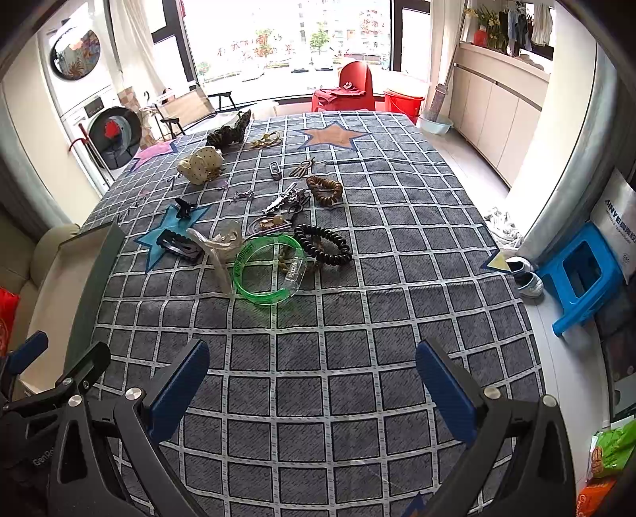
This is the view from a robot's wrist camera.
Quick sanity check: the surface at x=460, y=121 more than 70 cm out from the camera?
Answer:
Yes
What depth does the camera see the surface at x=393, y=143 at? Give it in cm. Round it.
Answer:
~40 cm
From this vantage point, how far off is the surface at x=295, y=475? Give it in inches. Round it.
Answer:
~6 in
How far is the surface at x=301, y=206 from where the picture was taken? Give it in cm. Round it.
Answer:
~30 cm
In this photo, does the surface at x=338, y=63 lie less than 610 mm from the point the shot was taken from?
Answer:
No
